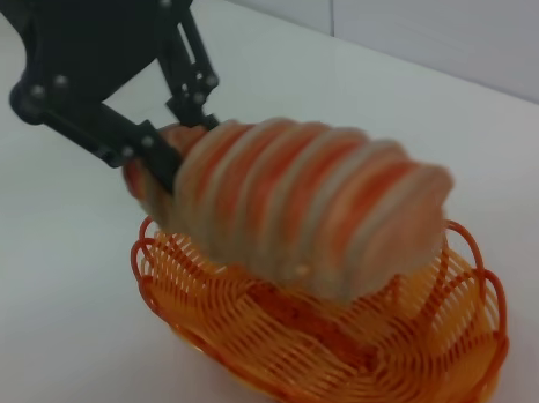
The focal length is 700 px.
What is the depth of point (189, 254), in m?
0.390
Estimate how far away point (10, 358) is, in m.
0.388
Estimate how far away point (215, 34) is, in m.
0.728
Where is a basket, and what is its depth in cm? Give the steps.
Position in the image: (389, 366)
Opposite edges: (173, 330), (506, 332)
Apparent size = √((506 − 173)² + (332 − 330)²) = 333 px
Physical size ≈ 13.9 cm
Depth = focal length × physical size ÷ apparent size = 700 × 13.9 ÷ 333 = 29.2 cm
